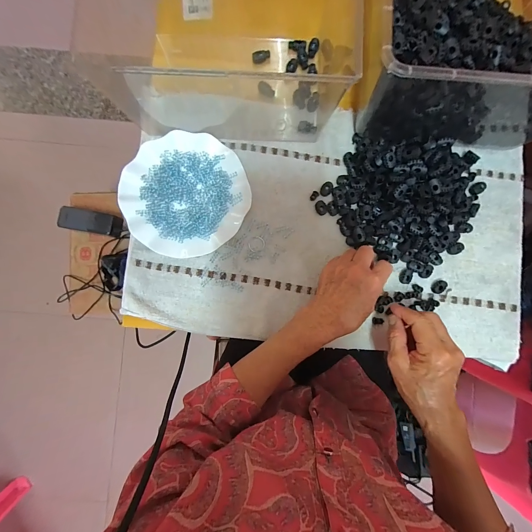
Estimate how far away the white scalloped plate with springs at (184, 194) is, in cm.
39.1
